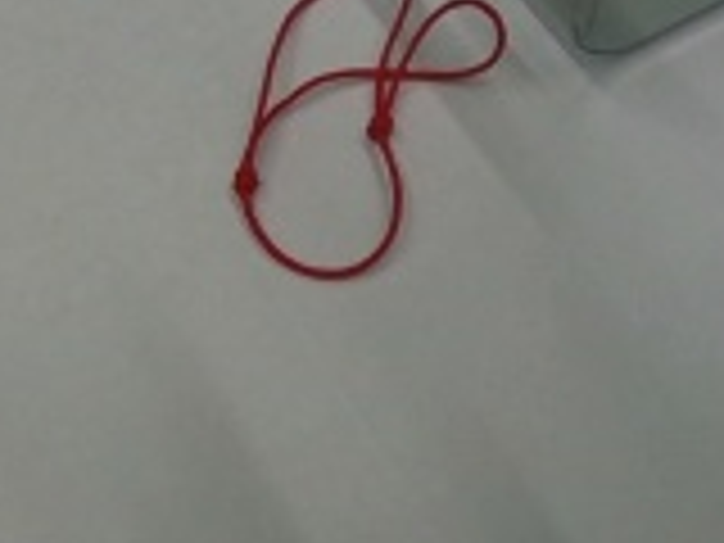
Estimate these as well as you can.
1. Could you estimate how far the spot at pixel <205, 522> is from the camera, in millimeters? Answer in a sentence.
From where the picture was taken, the spot at pixel <205, 522> is about 145 mm away.
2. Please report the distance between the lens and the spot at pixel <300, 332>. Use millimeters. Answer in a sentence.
The spot at pixel <300, 332> is at a depth of 159 mm.
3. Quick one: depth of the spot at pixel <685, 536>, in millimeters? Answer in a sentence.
The range from the camera to the spot at pixel <685, 536> is 142 mm.
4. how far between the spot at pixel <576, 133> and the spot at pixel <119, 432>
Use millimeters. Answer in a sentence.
As the crow flies, the spot at pixel <576, 133> to the spot at pixel <119, 432> is 93 mm.
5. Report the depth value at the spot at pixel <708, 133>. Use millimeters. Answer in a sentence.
The distance between the lens and the spot at pixel <708, 133> is 173 mm.
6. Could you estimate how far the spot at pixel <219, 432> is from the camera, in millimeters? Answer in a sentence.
The camera sees the spot at pixel <219, 432> at a depth of 152 mm.
